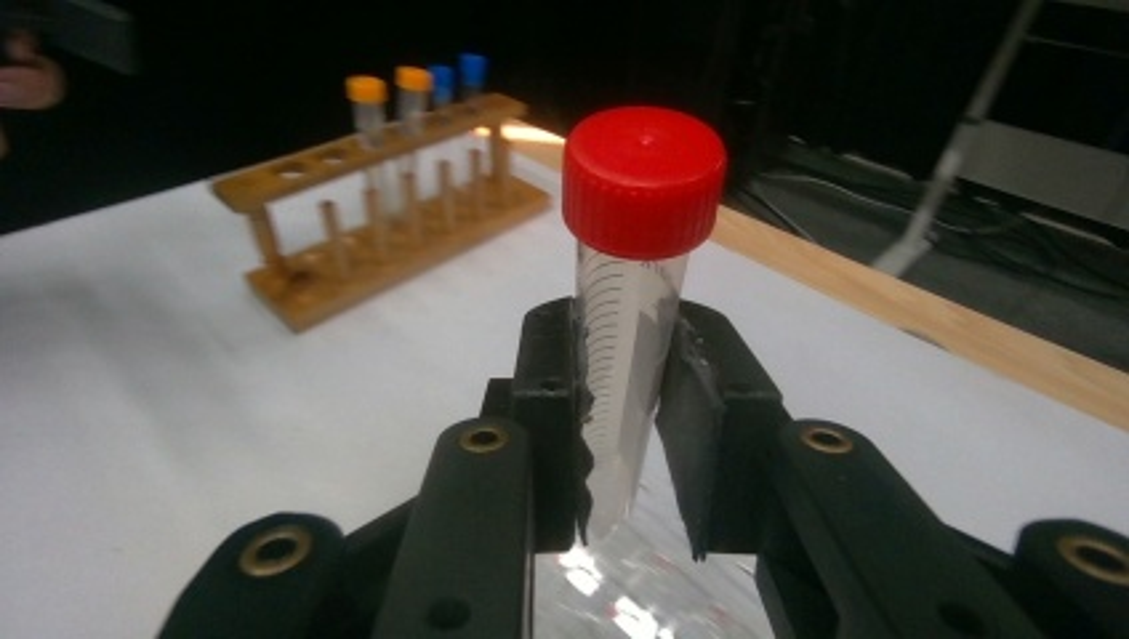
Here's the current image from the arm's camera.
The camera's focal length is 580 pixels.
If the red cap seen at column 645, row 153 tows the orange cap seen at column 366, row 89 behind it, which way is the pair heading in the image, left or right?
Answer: right
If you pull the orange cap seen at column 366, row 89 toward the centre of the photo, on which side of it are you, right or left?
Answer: right
